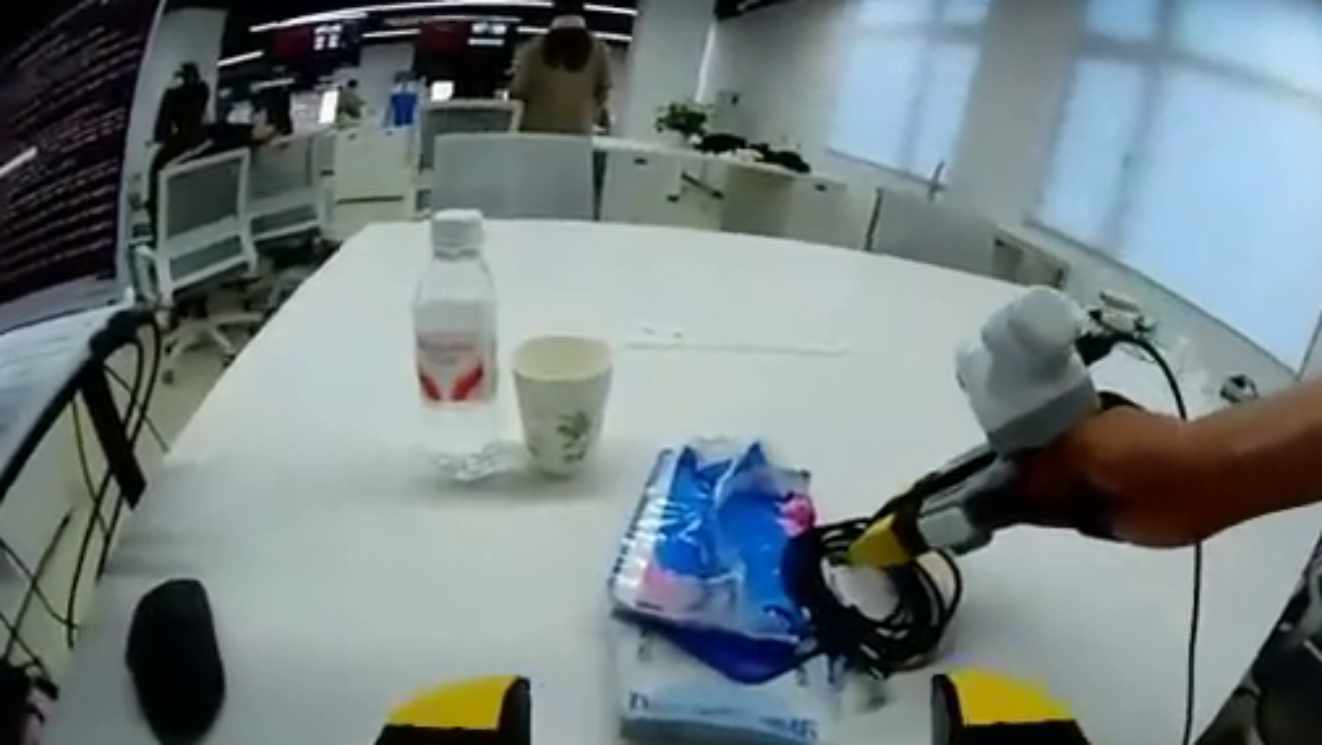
[request] Depth to the paper cup, please. In cm, please. Number only.
[reply] 34.5
[request] Please tell me how long the paper cup is. In cm, please. Number only.
[reply] 9.6
